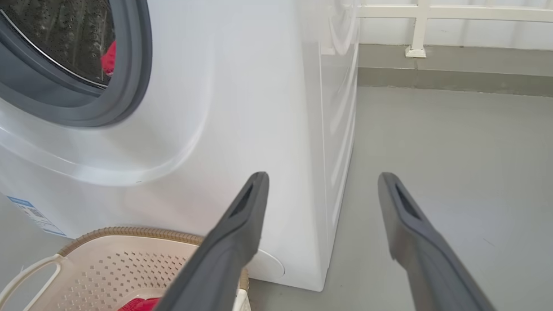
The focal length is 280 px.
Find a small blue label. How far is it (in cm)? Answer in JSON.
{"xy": [33, 214], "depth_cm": 52.0}
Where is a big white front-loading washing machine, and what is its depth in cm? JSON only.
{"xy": [269, 102], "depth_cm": 23.0}
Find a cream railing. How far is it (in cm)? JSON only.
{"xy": [489, 12], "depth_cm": 92.4}
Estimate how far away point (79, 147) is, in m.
0.37
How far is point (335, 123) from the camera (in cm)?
38.6
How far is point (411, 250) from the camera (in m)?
0.08
